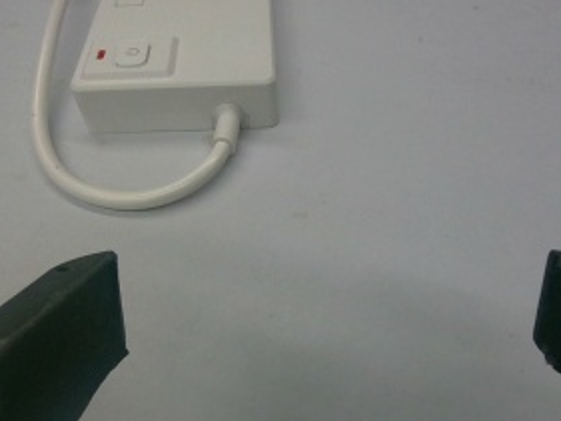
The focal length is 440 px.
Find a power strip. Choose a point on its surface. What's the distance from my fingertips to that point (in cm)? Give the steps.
Where the fingertips would meet: at (321, 264), depth ≈ 11.2 cm
Power strip: at (176, 54), depth ≈ 18.9 cm
Ahead = object depth - fingertip depth = 18.9 - 11.2 = 7.7 cm
Right of the fingertips ≈ -5.7 cm
Down from the fingertips ≈ -8.7 cm
Total distance = √(ahead² + right² + down²) = √(7.7² + (-5.7)² + (-8.7)²) = 12.9 cm
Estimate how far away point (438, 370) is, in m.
0.14
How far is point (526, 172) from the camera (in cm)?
18.6
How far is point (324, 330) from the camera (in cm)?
14.5
